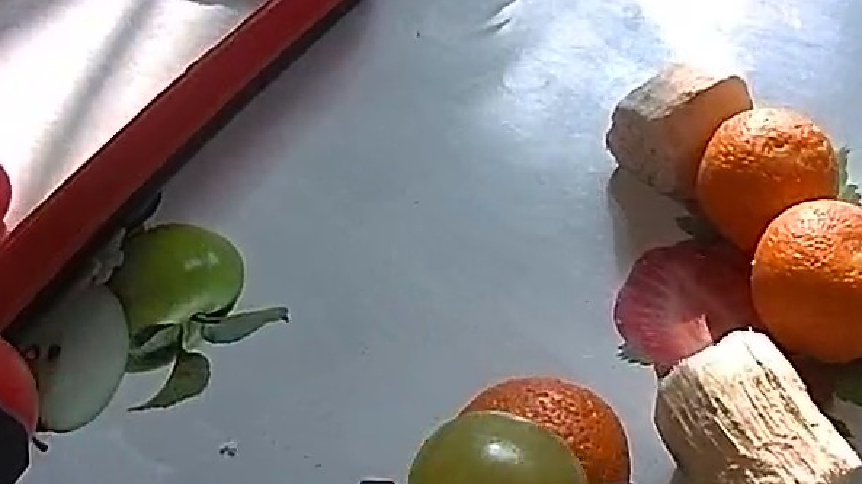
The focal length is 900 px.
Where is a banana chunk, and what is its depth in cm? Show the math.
Pixel: (760, 455)
Opposite edges: (687, 482), (808, 394)
Span in the image = sqrt((808 - 687)^2 + (482 - 394)^2) = 150 px
True span ≈ 2.8 cm
Depth = focal length * true span / span in the image = 900 * 2.8 / 150 = 16.8 cm
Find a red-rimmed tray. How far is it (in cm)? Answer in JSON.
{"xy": [83, 41], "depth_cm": 32.5}
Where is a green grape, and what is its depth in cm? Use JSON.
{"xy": [494, 481], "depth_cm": 11.4}
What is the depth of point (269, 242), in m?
0.243
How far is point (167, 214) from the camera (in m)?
0.258
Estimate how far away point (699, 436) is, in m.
0.161
